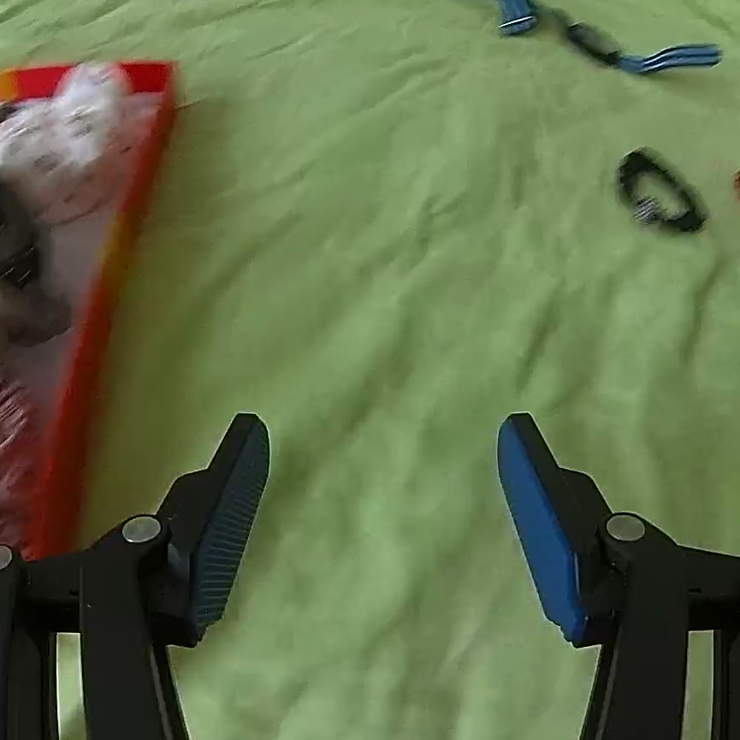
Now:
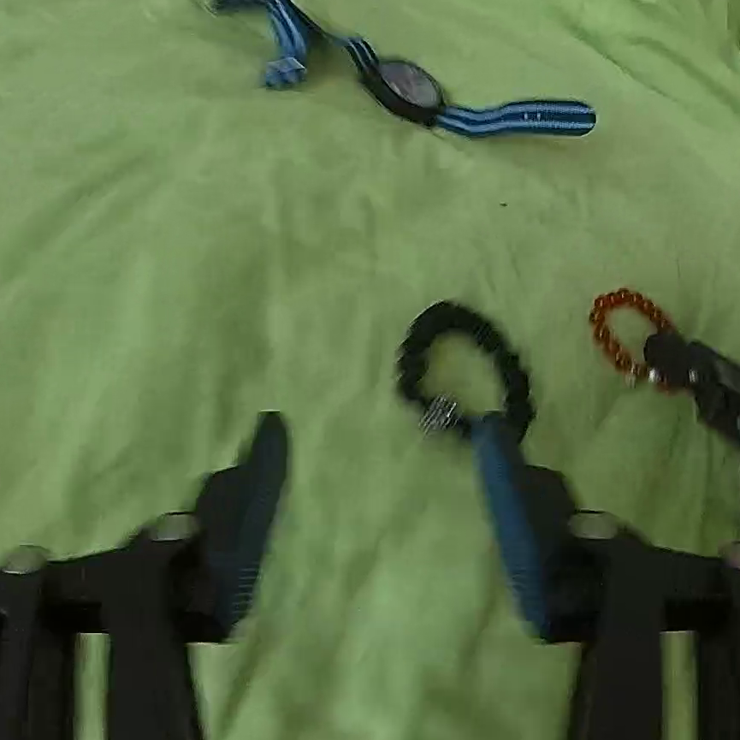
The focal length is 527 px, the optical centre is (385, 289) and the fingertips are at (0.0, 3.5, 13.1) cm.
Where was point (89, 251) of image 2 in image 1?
[418, 99]
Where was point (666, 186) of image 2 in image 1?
out of view
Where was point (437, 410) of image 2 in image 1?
[645, 208]
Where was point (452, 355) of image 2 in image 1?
[649, 182]
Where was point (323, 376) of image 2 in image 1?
[576, 178]
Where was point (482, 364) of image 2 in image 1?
[669, 191]
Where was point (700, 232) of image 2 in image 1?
out of view
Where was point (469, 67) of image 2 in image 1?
[633, 34]
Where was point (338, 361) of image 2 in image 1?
[580, 173]
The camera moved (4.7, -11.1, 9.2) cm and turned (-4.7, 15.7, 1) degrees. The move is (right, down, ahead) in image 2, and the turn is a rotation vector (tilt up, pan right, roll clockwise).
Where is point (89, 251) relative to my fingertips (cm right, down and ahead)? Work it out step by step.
Same point in image 1: (418, 99)
Lens distortion: large, but it has little effect on this depth
Without the rotation = (418, 99) rotated by (4.7, -15.7, -1) degrees = (266, 44)
Disparity in y = 44 - 251 = -207 px
Pixels from centre = 44 - 289 = -245 px
Depth = (focal length * move down - pixels from centre * move ahead) / disparity = (527 * (-11.1) - (-245) * 9.2) / (-207) = (-5849.7 - (-2254)) / (-207) = -3595.7 / (-207) = 17.4 cm
Right of the camera: about -11.1 cm
Down from the camera: about -1.4 cm
Offset = (right, down, depth) - fingertips = (-11.1, -1.4, 17.4) - (0.0, 3.5, 13.1) = (-11.1, -4.9, 4.3) cm
Between the fingers? no
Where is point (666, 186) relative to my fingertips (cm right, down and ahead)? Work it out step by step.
Same point in image 1: out of view, so can't triangulate
Estimated depth: about 29.8 cm
Right of the camera: about 17.9 cm
Down from the camera: about -6.6 cm
Offset = (right, down, depth) - fingertips = (17.9, -6.6, 29.8) - (0.0, 3.5, 13.1) = (17.9, -10.1, 16.7) cm
Between the fingers? no
